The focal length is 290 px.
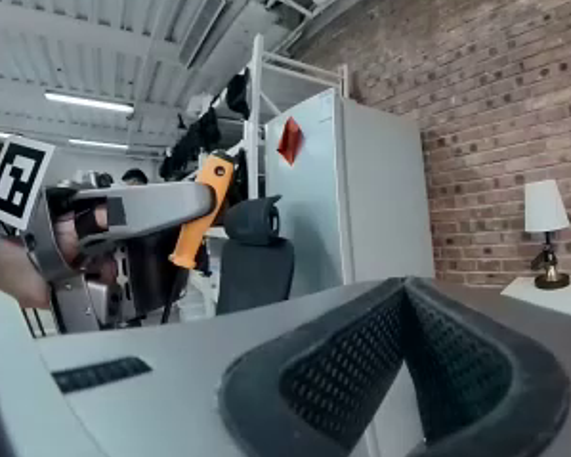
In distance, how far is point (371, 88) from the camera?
1564mm

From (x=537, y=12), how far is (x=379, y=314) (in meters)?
1.410

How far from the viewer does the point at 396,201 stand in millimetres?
1121

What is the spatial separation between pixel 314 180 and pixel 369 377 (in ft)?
3.248

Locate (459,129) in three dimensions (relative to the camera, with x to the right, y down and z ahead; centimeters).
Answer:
(77.6, -42.9, 109.1)

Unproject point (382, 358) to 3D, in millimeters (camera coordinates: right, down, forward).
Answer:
(31, 48, 102)

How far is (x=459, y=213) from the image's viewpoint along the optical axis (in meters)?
1.165

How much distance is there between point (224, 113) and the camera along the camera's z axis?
208.7cm

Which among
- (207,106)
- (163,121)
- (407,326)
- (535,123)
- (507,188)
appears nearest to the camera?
(407,326)

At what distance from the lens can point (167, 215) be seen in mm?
230

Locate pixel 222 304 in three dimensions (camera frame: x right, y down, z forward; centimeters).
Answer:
(-26.1, 31.2, 129.2)

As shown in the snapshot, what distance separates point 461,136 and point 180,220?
4.187 feet

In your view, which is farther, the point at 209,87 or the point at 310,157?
the point at 209,87

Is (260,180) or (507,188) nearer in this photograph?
(507,188)

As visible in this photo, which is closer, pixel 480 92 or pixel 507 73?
pixel 507 73

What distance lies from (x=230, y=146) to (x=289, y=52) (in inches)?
41.99

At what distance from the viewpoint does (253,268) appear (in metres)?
1.090

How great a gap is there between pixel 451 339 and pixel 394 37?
1793 millimetres

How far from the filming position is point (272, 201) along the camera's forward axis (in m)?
1.029

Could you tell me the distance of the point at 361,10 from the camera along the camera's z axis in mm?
1573

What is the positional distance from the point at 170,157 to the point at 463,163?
9.867 feet

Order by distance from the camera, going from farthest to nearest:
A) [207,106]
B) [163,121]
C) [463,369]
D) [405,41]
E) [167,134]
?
[167,134] → [163,121] → [207,106] → [405,41] → [463,369]

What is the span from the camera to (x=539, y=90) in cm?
72.8
